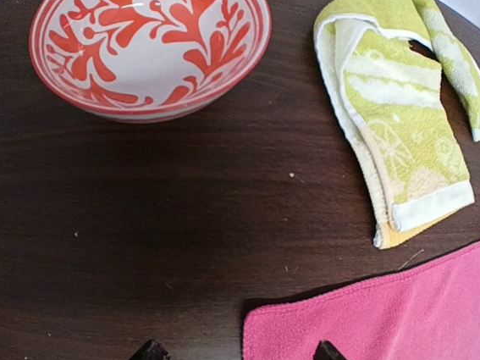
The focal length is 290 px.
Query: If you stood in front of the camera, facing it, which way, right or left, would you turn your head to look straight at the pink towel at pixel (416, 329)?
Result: Left
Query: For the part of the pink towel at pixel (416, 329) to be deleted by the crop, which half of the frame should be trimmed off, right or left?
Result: Right
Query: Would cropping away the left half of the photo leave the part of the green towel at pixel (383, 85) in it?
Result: Yes
